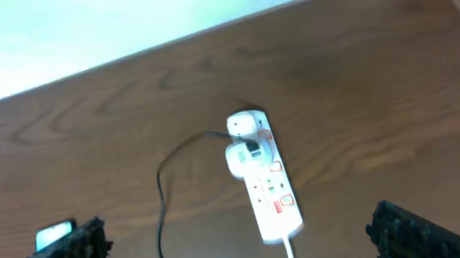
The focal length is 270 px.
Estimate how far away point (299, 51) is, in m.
0.498
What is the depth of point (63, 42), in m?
0.484
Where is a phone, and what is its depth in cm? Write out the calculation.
Pixel: (50, 233)
Edges: (36, 242), (73, 220)
Apparent span = sqrt((73 - 36)**2 + (242 - 220)**2) = 43 px
Real span ~ 7.7 cm
Distance = focal length * real span / apparent span = 270 * 7.7 / 43 = 48.3 cm
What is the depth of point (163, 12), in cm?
47.9
